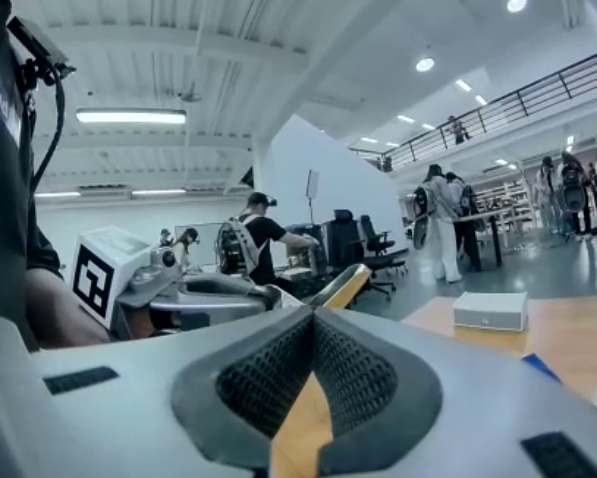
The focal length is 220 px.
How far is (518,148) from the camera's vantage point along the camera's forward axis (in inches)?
130.89

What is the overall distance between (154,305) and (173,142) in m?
3.584

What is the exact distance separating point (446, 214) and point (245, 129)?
9.917ft

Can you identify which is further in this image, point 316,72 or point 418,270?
point 418,270

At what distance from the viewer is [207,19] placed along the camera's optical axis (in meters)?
1.178

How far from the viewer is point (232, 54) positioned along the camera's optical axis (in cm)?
144.0

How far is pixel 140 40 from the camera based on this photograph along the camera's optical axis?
1.087 m

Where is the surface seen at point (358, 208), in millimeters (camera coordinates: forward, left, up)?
(3849, -1076, 528)

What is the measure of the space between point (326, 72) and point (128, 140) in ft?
9.536

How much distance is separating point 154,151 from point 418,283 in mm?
4480

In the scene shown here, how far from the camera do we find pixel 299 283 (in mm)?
1761

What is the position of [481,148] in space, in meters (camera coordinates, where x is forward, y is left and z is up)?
(3.804, -4.184, 1.954)

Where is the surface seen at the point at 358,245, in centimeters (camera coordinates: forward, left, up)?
(295.1, -81.2, -10.1)

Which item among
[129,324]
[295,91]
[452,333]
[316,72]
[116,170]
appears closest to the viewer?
[129,324]

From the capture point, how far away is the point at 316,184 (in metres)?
3.102

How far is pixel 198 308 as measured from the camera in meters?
0.188

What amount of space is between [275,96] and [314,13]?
45.64 inches

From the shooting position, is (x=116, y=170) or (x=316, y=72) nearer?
(x=316, y=72)

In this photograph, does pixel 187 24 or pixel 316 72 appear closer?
pixel 187 24

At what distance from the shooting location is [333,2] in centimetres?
112.2

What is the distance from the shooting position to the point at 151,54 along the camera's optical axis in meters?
1.393

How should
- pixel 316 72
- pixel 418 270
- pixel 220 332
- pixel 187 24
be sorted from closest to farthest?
pixel 220 332 < pixel 187 24 < pixel 316 72 < pixel 418 270

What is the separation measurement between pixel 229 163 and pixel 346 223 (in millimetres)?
2700
